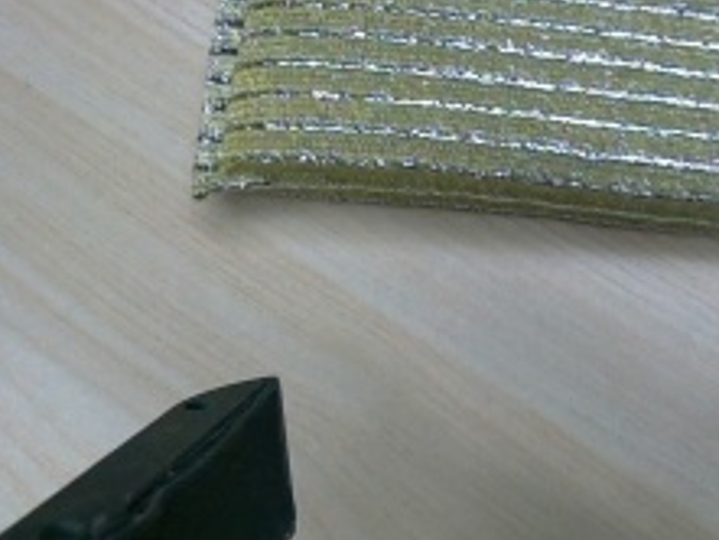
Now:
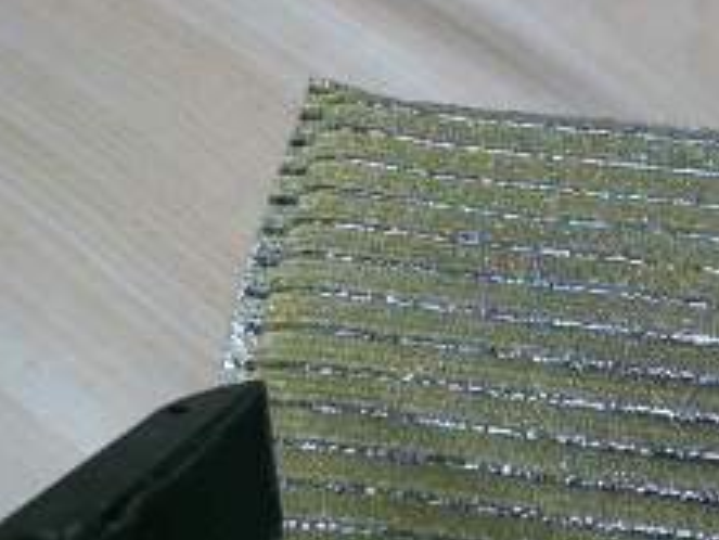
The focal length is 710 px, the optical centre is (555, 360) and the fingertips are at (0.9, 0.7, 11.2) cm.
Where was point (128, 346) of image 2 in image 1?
[123, 35]
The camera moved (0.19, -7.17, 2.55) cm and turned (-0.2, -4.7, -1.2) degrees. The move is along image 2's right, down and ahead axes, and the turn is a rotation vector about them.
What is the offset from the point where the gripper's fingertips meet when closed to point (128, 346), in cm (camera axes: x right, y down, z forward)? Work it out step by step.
Match in image 1: (123, 35)
Lens distortion: small
With the camera's turn undone = (123, 35) rotated by (0.2, 4.7, 1.2) degrees = (205, 38)
Disparity in y = 38 - 346 = -308 px
Pixels from centre = 38 - 360 = -322 px
Depth = (focal length * move down - pixels from centre * move ahead) / disparity = (710 * (-7.17) - (-322) * 2.55) / (-308) = (-5090.7 - (-821.1)) / (-308) = -4269.6 / (-308) = 13.9 cm
Right of the camera = (x - centre x) * depth / focal length = (128 - 555) * 13.9 / 710 = -8.4 cm
Down from the camera = (y - centre y) * depth / focal length = (346 - 360) * 13.9 / 710 = -0.3 cm
Offset = (right, down, depth) - fingertips = (-8.4, -0.3, 13.9) - (0.9, 0.7, 11.2) = (-9.3, -1.0, 2.7) cm
Between the fingers? no
